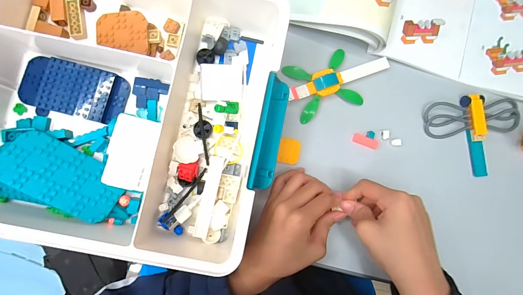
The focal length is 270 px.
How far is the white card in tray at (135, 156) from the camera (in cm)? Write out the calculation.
Edge pixels: (139, 117), (122, 188)
Physical size ≈ 8.2 cm
Size in pixels = √((139 − 122)² + (188 − 117)²) = 73 px
Distance from the camera = focal length × physical size ÷ size in pixels = 270 × 8.2 ÷ 73 = 30.3 cm
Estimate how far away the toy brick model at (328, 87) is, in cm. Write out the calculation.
Edge pixels: (288, 97), (389, 65)
Physical size ≈ 14.0 cm
Size in pixels = √((389 − 288)² + (97 − 65)²) = 106 px
Distance from the camera = focal length × physical size ÷ size in pixels = 270 × 14.0 ÷ 106 = 35.7 cm
